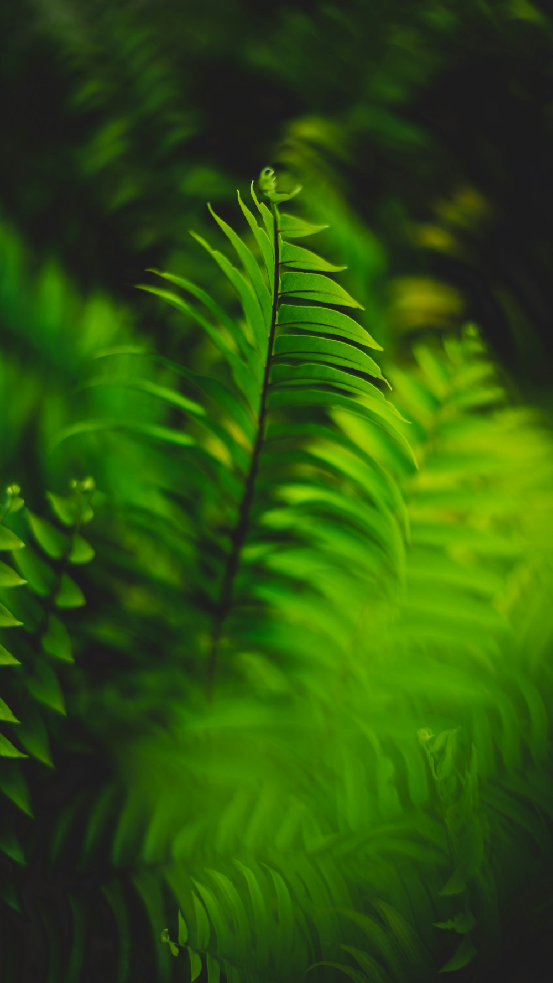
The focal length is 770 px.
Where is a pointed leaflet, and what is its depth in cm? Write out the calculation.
Pixel: (189, 408)
Endpoints: (83, 386), (245, 412)
Size in the image = √((245 − 83)² + (412 − 386)²) = 164 px
Actual size ≈ 5.4 cm
Distance from the camera = focal length × actual size / size in the image = 770 × 5.4 / 164 = 25.4 cm
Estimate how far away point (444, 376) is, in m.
0.294
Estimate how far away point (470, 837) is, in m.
0.218
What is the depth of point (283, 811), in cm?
27.0
